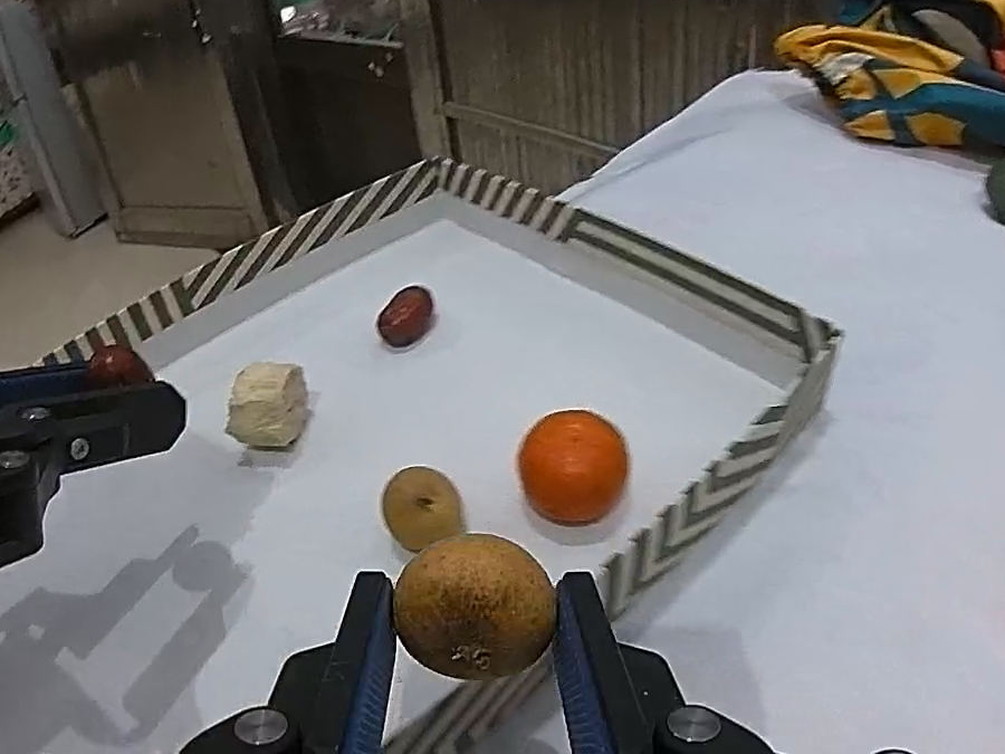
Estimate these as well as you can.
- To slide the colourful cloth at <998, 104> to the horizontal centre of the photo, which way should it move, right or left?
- Left.
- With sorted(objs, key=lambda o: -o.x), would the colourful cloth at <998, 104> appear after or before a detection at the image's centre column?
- Before.
